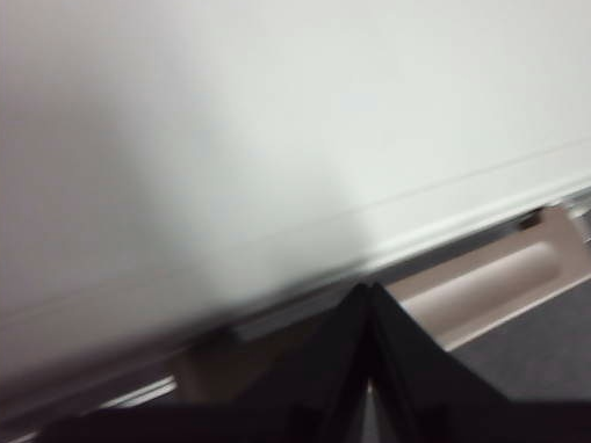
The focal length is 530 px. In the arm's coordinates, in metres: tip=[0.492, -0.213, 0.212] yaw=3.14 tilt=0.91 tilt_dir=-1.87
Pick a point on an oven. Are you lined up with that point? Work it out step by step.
Oven: pixel (336, 91)
Where the gripper would land if it went straight down: (367, 302)
Gap right in the picture ≈ -0.014 m
Gap up in the picture ≈ 0.053 m
Picture right, in the arm's axes = (cos(yaw), sin(yaw)) = (cos(3.14), sin(3.14)) = (-1.000, 0.002)
Picture up, in the arm's axes = (-sin(yaw), cos(yaw)) = (-0.002, -1.000)
Move = gap right × picture right + gap up × picture up = -0.014 × (-1.000, 0.002) + 0.053 × (-0.002, -1.000) = (0.014, -0.053) m
Goal = tip + move = (0.492, -0.213) + (0.014, -0.053) = (0.506, -0.266) m
Distance to move = √(0.014² + (-0.053)²) = 0.055 m
Lined up (within 0.02 m)? 0.055 ≥ 0.02, so no
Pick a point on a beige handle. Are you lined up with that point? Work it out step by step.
Beige handle: pixel (498, 281)
Where the gripper would land if it went straight down: (367, 302)
Gap right in the picture ≈ 0.041 m
Gap up in the picture ≈ 0.011 m
Picture right, in the arm's axes = (cos(yaw), sin(yaw)) = (cos(3.14), sin(3.14)) = (-1.000, 0.002)
Picture up, in the arm's axes = (-sin(yaw), cos(yaw)) = (-0.002, -1.000)
Move = gap right × picture right + gap up × picture up = 0.041 × (-1.000, 0.002) + 0.011 × (-0.002, -1.000) = (-0.041, -0.011) m
Goal = tip + move = (0.492, -0.213) + (-0.041, -0.011) = (0.451, -0.224) m
Distance to move = √((-0.041)² + (-0.011)²) = 0.042 m
Lined up (within 0.02 m)? 0.042 ≥ 0.02, so no
